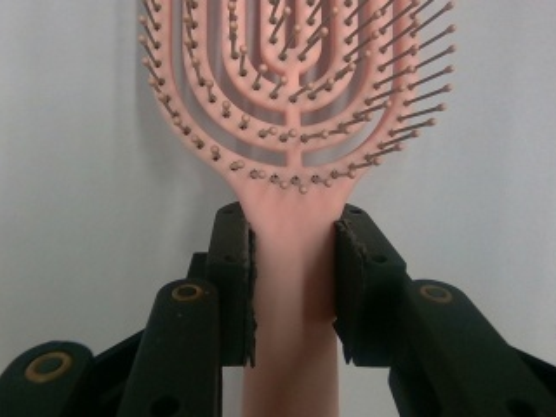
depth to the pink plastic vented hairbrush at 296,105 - 86 millimetres
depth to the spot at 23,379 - 52 millimetres
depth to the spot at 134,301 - 116 millimetres
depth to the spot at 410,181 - 123 millimetres
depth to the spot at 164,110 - 84 millimetres
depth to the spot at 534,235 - 128 millimetres
